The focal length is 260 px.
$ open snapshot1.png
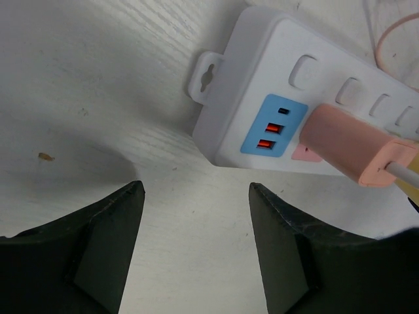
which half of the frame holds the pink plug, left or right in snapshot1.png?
Right.
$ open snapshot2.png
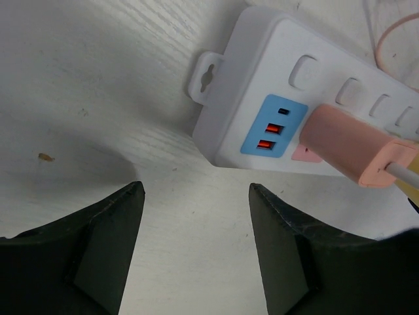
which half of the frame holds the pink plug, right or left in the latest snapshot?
Right.
